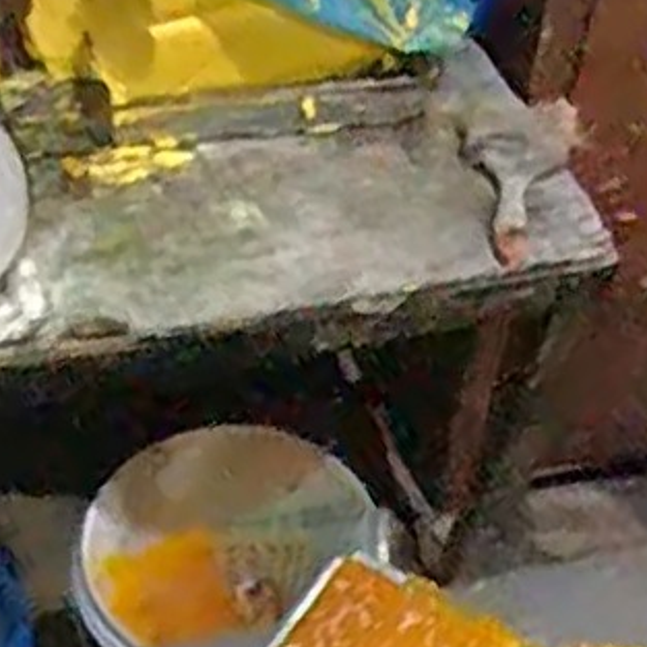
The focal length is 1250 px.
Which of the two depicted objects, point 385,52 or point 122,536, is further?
point 122,536

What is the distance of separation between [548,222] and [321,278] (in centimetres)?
20.8

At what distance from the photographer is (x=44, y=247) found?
104.1 centimetres

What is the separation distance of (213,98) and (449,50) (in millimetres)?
223

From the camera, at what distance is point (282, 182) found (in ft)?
3.64

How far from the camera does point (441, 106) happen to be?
1.18 m

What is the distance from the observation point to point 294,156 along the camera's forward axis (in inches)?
45.04

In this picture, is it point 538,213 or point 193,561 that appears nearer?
point 538,213

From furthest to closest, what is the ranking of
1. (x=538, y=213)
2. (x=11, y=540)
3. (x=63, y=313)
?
1. (x=11, y=540)
2. (x=538, y=213)
3. (x=63, y=313)

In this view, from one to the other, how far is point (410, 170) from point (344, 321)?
19.5cm

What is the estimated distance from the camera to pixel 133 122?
1.11 meters

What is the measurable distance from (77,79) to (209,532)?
0.52 m

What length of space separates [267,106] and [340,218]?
140mm

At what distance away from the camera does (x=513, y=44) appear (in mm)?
1191

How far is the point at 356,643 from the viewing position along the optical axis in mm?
444

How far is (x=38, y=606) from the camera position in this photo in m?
1.31

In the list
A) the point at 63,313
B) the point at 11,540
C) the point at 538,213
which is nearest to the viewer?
the point at 63,313

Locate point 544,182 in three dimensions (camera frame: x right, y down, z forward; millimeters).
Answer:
(194, -123, 1090)

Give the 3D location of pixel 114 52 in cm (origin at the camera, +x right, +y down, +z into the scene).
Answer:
(-18.7, -24.2, 111.2)

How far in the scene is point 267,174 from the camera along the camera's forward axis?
3.655ft

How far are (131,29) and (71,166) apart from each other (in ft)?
0.44

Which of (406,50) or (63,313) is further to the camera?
(406,50)

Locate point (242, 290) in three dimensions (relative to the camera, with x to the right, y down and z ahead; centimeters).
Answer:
(-6.5, -2.7, 101.5)
